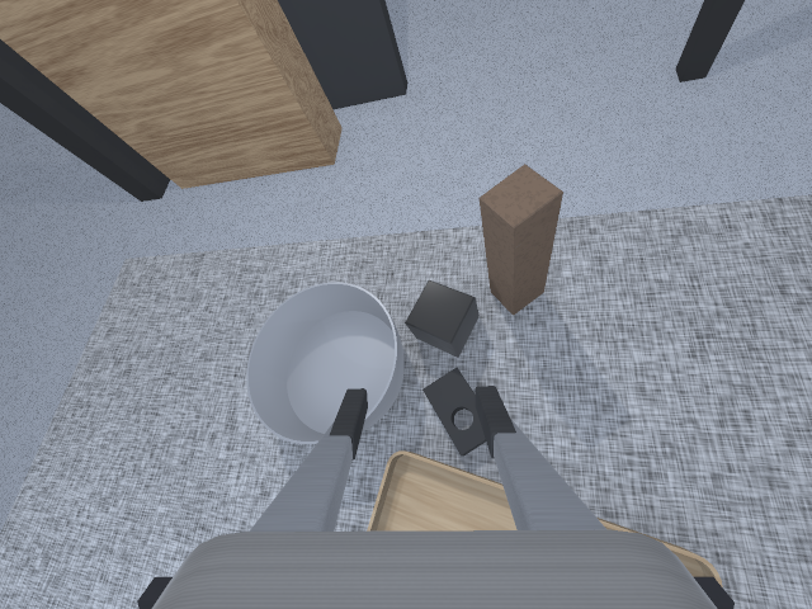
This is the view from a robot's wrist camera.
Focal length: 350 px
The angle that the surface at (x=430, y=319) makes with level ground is 0 degrees.
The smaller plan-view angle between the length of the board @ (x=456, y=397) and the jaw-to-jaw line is 61 degrees.
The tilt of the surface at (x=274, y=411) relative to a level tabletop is 81 degrees.
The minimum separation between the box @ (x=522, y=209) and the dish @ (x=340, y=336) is 4 inches.
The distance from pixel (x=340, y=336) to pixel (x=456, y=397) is 5 inches.
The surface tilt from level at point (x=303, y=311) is 81 degrees.
